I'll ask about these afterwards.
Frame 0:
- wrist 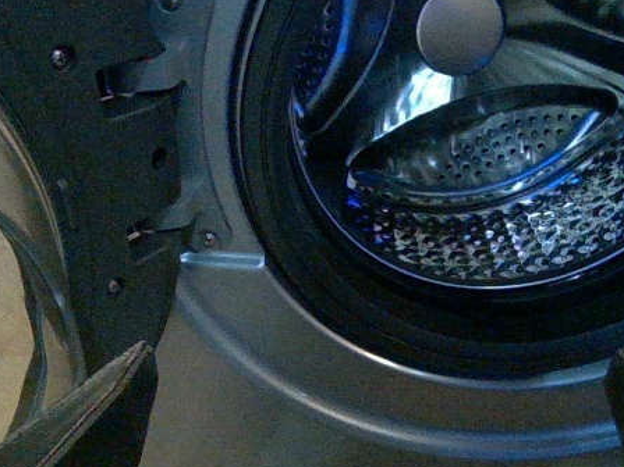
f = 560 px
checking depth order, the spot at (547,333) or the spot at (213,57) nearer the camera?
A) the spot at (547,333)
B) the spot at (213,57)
B
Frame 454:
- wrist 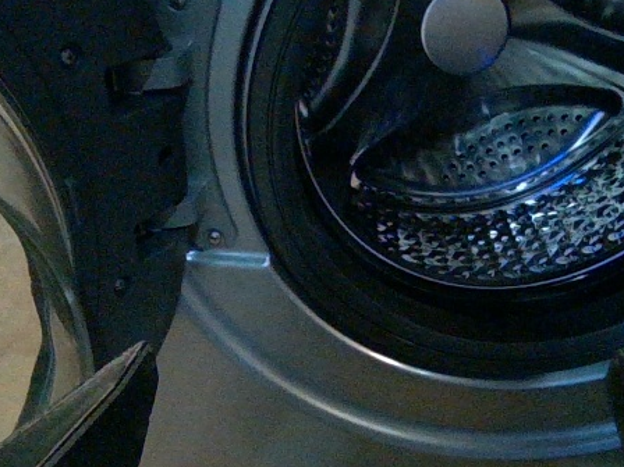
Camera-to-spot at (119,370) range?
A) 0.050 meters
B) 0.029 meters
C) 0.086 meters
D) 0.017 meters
C
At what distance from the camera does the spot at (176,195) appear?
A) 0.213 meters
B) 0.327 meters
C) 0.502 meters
B
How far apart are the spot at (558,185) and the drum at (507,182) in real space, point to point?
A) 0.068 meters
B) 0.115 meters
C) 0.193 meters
A
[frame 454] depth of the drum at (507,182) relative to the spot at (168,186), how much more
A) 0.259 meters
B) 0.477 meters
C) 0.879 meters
B
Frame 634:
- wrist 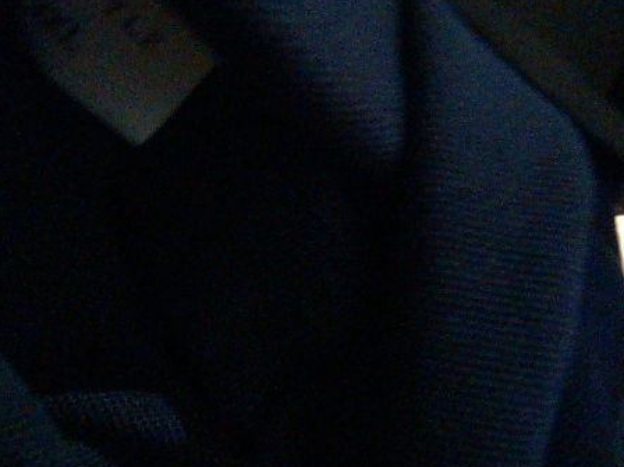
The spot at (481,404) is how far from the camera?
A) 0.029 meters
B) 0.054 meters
B
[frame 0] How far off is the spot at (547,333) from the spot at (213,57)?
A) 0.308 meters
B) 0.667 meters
A
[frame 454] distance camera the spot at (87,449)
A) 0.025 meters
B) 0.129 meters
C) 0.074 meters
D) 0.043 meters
C
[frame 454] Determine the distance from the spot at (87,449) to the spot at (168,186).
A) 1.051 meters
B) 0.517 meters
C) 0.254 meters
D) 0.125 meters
C
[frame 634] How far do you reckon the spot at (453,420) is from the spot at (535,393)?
0.009 meters.
